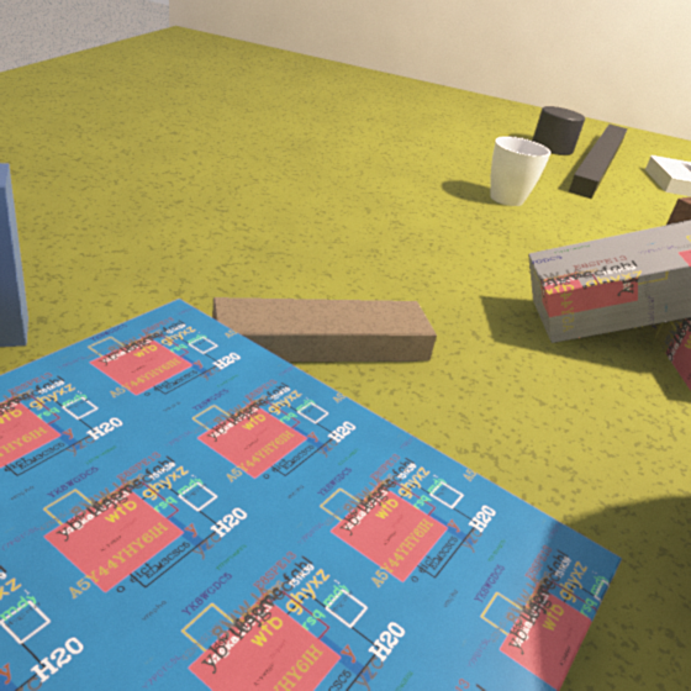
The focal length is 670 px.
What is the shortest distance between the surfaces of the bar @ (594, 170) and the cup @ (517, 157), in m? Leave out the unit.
0.07
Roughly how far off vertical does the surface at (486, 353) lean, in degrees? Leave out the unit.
90
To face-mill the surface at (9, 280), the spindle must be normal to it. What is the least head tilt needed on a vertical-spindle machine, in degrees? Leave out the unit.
90
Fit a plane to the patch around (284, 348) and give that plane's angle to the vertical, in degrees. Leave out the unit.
0
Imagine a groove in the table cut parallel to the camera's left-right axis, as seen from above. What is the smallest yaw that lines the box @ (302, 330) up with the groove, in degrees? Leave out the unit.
13
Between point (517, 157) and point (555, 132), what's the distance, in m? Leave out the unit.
0.22
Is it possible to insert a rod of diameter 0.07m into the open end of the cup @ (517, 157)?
No
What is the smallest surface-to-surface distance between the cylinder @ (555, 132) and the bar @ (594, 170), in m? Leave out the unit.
0.02
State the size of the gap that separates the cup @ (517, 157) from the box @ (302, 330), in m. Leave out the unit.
0.25
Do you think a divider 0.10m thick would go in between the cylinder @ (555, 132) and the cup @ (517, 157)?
Yes
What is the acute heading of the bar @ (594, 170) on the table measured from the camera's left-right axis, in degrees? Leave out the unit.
64
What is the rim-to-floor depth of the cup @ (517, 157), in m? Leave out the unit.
0.05
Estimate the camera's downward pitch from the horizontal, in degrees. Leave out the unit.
34
